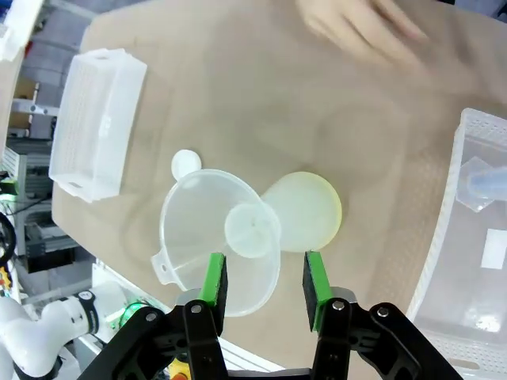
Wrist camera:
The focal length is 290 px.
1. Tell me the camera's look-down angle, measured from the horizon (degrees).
65
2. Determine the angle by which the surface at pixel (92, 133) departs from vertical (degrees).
87
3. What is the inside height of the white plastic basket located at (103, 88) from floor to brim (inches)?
3
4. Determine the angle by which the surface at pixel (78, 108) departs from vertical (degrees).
9
